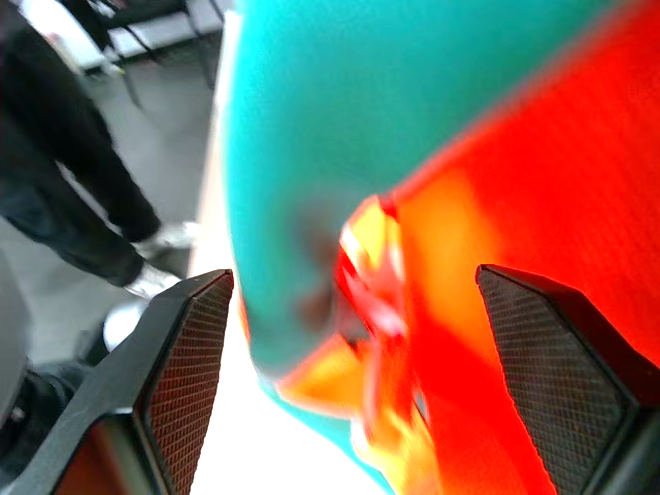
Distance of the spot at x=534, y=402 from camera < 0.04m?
no

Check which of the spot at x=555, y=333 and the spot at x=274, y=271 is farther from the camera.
the spot at x=274, y=271

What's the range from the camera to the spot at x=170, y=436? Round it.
0.06m

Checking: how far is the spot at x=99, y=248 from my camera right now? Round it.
0.91m

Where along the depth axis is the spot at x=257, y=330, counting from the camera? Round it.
0.11m

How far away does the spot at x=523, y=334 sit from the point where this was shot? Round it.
0.08m

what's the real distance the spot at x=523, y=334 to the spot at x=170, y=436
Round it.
0.07m

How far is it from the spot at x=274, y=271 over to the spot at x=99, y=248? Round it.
0.95m

